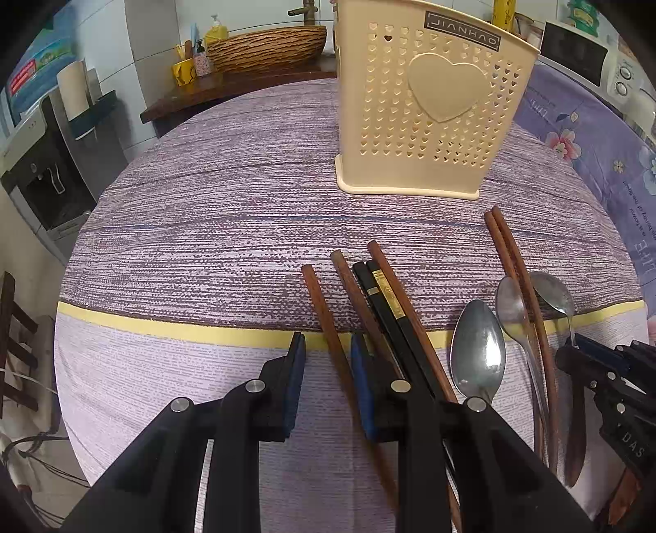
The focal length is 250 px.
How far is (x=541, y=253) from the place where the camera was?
164 millimetres

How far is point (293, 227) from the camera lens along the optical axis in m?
0.17

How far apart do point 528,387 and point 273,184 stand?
24.5 centimetres

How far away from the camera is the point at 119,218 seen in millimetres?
190

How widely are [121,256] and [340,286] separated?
187mm

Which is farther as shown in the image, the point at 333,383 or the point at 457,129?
the point at 457,129

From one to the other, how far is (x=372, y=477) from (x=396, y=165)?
0.656 ft

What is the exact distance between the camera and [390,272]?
0.15m

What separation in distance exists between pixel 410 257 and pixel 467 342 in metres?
0.07

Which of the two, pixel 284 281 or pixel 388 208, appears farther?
pixel 388 208

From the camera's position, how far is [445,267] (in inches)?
6.11

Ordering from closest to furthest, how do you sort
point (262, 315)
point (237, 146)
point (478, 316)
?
point (478, 316), point (262, 315), point (237, 146)

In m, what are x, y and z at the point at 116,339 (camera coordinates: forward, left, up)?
(0.124, 0.147, -0.045)

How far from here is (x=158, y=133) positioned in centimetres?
59.4

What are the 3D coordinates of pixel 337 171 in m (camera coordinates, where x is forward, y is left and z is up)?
(0.204, -0.007, 0.089)

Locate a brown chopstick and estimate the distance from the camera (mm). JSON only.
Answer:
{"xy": [324, 312], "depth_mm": 138}

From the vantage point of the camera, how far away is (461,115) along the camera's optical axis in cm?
13.0

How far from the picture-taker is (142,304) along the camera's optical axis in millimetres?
139
